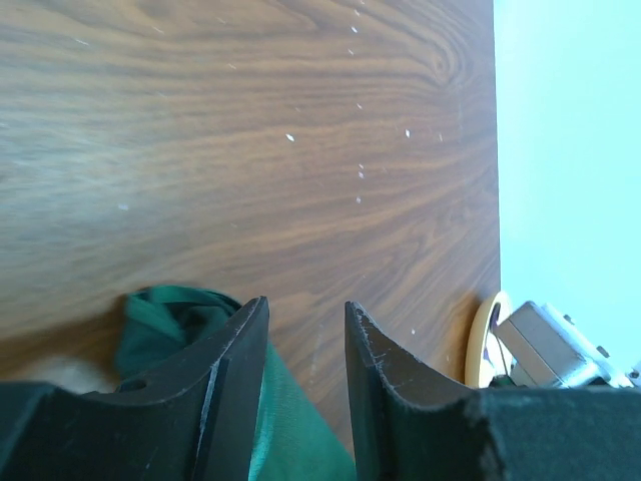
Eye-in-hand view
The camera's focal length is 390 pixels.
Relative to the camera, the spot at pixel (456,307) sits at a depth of 500 millimetres.
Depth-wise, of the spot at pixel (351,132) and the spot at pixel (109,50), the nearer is the spot at pixel (109,50).
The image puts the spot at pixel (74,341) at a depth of 145 millimetres.
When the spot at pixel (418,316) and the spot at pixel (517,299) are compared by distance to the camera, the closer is the spot at pixel (418,316).
